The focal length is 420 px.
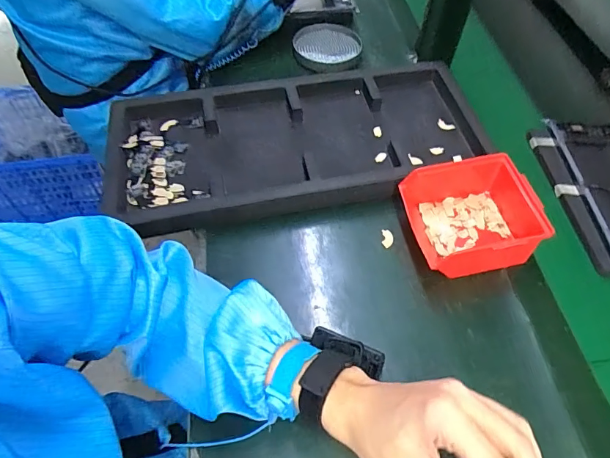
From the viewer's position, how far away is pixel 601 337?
42.6cm

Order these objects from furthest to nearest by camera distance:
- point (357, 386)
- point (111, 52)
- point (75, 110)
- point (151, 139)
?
point (75, 110) > point (111, 52) > point (151, 139) > point (357, 386)

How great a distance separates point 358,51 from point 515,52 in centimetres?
34.7

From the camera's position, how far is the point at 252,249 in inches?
20.94

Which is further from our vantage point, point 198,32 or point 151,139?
point 198,32

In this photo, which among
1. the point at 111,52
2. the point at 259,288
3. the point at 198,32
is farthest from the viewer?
the point at 111,52

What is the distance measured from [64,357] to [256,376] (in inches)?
5.53

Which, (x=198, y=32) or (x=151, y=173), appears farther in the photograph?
(x=198, y=32)

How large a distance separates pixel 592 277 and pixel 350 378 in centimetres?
34.1

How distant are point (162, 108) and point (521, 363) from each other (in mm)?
548

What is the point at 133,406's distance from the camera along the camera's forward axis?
0.538m

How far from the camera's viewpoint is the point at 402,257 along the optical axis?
48.3cm

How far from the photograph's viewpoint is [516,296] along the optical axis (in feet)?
1.445

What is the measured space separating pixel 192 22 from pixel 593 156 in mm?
611

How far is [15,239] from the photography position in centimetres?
29.7

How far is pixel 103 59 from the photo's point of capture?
73.9 cm

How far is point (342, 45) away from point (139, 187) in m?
0.414

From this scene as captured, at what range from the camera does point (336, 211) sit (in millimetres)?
520

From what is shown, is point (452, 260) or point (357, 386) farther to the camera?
point (452, 260)

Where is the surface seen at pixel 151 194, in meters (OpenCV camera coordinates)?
(-0.184, -0.042, 0.526)

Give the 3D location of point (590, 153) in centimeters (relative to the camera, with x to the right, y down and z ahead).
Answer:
(41.4, -11.0, 57.0)

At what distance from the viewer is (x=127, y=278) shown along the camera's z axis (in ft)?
1.199

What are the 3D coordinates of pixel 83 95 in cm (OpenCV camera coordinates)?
(-40.5, -24.5, 81.0)
